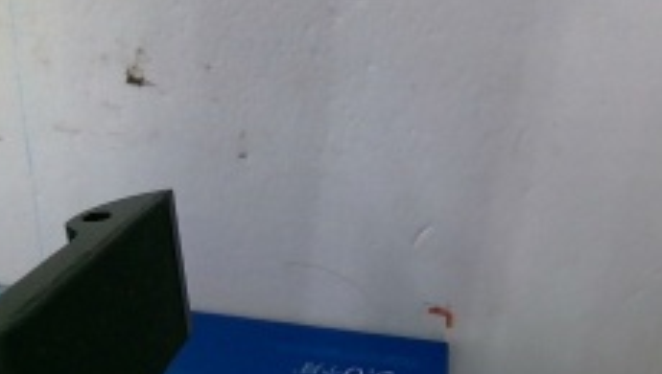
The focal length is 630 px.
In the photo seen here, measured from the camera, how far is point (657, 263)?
0.21 meters

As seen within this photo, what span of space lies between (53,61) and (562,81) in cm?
17.0

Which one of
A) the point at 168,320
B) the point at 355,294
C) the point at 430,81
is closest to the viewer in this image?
the point at 168,320

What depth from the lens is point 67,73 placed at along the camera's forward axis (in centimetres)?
22.6

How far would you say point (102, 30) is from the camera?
219 mm

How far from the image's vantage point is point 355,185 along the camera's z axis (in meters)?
0.22

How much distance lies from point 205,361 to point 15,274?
88 mm

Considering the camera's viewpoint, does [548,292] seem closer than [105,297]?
No

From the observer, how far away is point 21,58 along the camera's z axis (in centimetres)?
22.7

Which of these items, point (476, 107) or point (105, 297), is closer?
point (105, 297)

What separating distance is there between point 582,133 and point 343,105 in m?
0.08

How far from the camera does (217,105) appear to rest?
0.22 metres

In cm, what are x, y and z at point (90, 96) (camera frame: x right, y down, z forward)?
(-8.0, -3.1, 22.7)

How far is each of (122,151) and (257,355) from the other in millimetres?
86

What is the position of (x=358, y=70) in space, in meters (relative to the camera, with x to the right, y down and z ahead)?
(0.010, -0.038, 0.209)

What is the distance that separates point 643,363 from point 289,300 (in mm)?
138

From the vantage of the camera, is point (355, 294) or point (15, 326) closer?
point (15, 326)

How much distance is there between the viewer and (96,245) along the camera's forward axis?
0.274 ft

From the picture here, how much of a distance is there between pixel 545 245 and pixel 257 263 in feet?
0.35

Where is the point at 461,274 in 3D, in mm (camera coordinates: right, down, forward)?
(48, 32, 225)

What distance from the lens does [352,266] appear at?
9.11 inches

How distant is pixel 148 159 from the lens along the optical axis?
23.1 centimetres

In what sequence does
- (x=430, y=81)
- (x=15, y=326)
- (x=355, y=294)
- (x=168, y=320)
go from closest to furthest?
(x=15, y=326) → (x=168, y=320) → (x=430, y=81) → (x=355, y=294)
